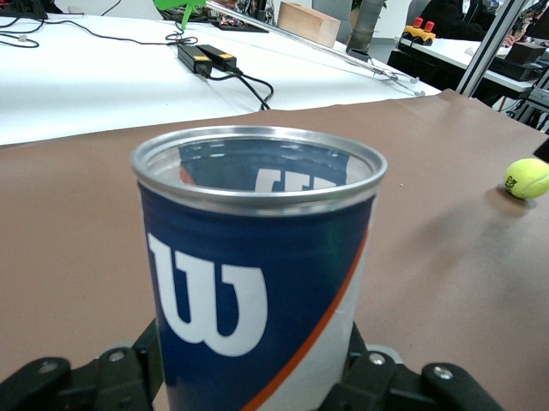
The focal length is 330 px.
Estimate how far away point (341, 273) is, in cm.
9.4
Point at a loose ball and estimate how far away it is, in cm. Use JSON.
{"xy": [527, 178], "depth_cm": 52.7}
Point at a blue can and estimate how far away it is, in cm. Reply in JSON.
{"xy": [257, 275], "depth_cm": 8.6}
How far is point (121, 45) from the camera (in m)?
0.77
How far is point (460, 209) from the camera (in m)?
0.49
